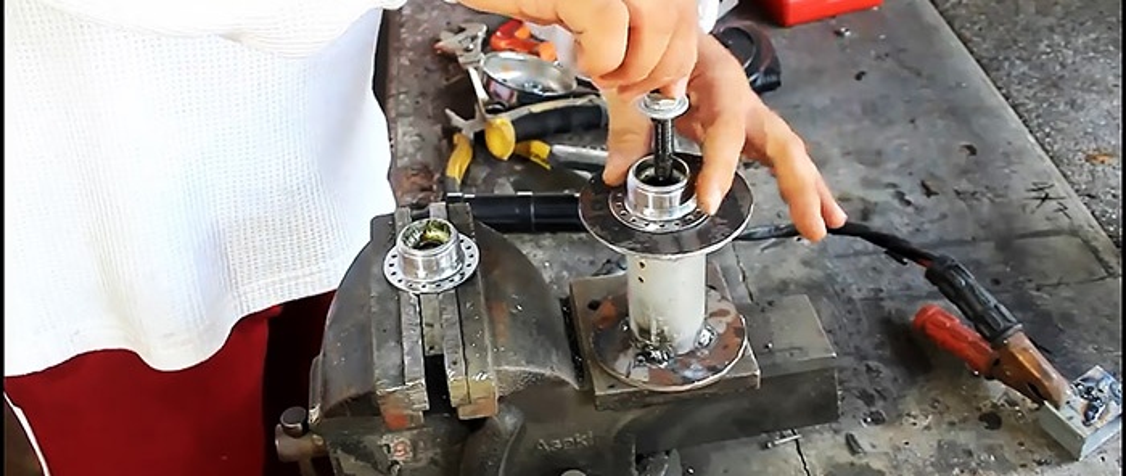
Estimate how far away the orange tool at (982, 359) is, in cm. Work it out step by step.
Edges: (916, 311), (1069, 388)
Actual span across the view ≈ 10.2 cm
Apparent span = sqrt((1069 - 916)^2 + (388 - 311)^2) = 171 px
Focal length ≈ 1260 px
Distance = focal length * actual span / apparent span = 1260 * 10.2 / 171 = 75.2 cm
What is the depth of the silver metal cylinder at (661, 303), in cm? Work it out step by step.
Edges: (675, 257), (676, 354)
Actual span across the view ≈ 5.2 cm
Apparent span = sqrt((676 - 675)^2 + (354 - 257)^2) = 97 px
Distance = focal length * actual span / apparent span = 1260 * 5.2 / 97 = 67.5 cm
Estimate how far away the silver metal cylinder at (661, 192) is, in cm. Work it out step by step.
Edges: (624, 198), (695, 198)
Actual span across the view ≈ 3.6 cm
Apparent span = 695 - 624 = 71 px
Distance = focal length * actual span / apparent span = 1260 * 3.6 / 71 = 63.9 cm
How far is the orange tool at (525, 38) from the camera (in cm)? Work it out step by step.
Edges: (488, 38), (555, 50)
Actual span across the view ≈ 5.8 cm
Apparent span = sqrt((555 - 488)^2 + (50 - 38)^2) = 68 px
Distance = focal length * actual span / apparent span = 1260 * 5.8 / 68 = 107.5 cm
